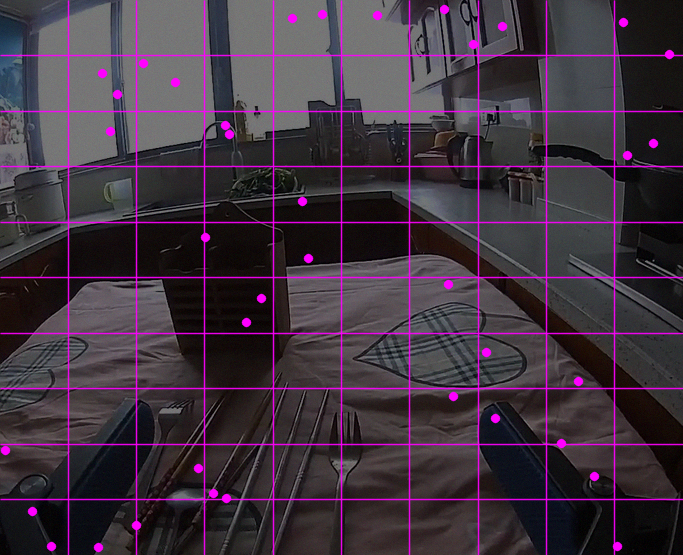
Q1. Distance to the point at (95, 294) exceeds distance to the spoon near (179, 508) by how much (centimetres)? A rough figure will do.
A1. Roughly 47 centimeters farther from the camera.

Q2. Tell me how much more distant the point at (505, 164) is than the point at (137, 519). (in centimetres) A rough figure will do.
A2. Estimated 124 centimeters.

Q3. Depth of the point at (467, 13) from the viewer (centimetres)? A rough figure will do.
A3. 109 centimeters, roughly.

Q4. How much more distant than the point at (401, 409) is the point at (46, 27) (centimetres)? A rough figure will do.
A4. Estimated 131 centimeters.

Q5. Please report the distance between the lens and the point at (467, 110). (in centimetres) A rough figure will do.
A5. About 193 centimeters.

